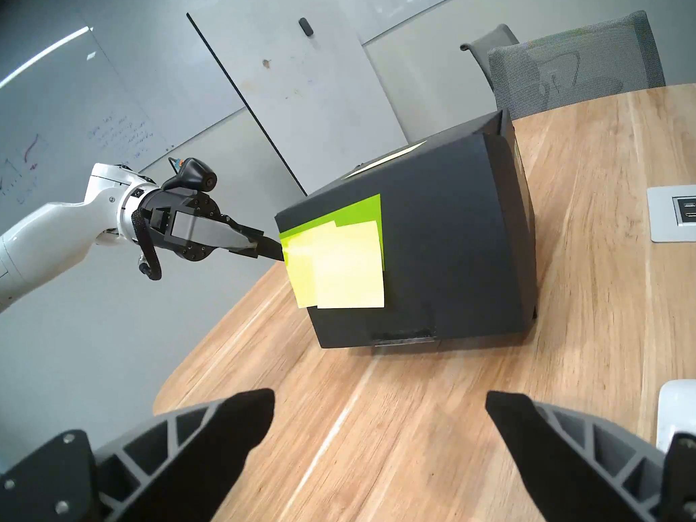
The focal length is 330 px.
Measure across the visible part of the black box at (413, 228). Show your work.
Actual size ≈ 16.0 cm
Endpoints: (389, 160), (452, 338)
Size in pixels = √((452 - 389)² + (338 - 160)²) = 189 px
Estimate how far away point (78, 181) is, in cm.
134.7
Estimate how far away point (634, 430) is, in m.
0.20
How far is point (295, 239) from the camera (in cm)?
32.8
